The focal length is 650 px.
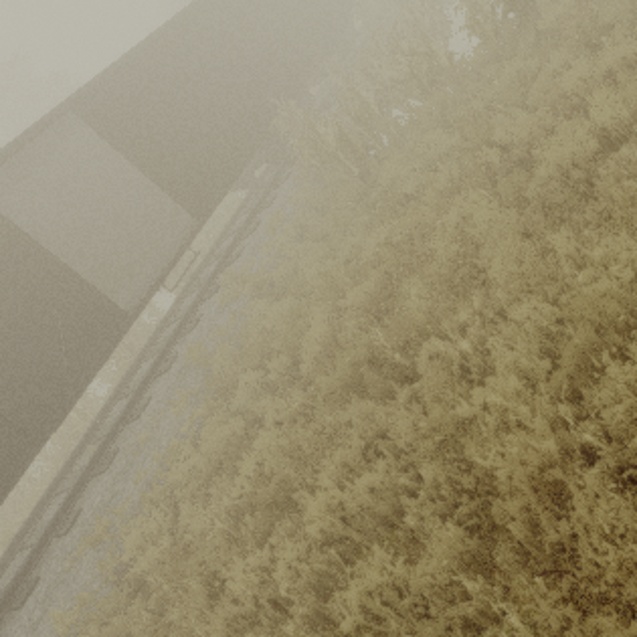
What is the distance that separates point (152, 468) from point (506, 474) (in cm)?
689

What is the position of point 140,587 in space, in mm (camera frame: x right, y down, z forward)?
(-2205, 3236, 8942)

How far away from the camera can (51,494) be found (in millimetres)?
12530

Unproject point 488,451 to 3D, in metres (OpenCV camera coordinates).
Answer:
(1.20, 0.89, 4.75)

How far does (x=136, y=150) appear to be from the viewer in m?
13.2

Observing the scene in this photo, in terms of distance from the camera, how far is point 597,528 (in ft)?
12.4

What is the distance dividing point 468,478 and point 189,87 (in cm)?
1270

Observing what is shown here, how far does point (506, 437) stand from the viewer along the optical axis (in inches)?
177

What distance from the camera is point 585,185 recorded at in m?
6.47

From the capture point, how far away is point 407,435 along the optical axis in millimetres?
5741

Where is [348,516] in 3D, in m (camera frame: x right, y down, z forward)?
(0.27, 1.60, 5.85)

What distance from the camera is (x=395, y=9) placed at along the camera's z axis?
19.1m

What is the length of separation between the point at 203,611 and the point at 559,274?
4737 mm

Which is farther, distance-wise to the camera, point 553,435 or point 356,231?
point 356,231

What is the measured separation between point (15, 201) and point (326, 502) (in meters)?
11.8

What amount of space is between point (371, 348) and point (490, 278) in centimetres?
194

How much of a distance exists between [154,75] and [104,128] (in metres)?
2.27

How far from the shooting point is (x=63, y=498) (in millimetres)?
11173

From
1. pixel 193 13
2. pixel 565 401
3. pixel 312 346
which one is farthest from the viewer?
pixel 193 13

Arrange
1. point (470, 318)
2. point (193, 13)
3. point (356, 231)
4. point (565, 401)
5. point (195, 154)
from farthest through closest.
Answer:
point (193, 13)
point (195, 154)
point (356, 231)
point (470, 318)
point (565, 401)

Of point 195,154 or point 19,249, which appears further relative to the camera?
point 195,154

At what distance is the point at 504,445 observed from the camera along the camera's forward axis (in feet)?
15.5

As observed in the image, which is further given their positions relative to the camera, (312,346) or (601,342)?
(312,346)
